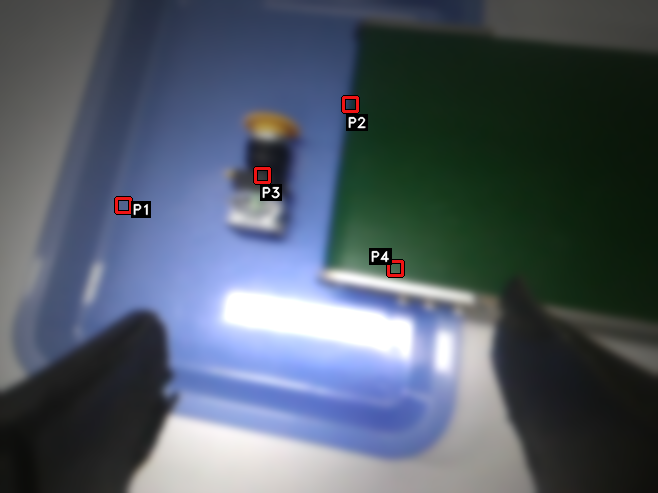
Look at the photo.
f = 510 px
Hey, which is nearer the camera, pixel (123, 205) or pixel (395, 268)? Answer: pixel (395, 268)
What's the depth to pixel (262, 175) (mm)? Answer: 316 millimeters
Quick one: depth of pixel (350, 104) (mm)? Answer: 289 millimeters
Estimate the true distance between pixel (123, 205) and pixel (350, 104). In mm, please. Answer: 172 millimeters
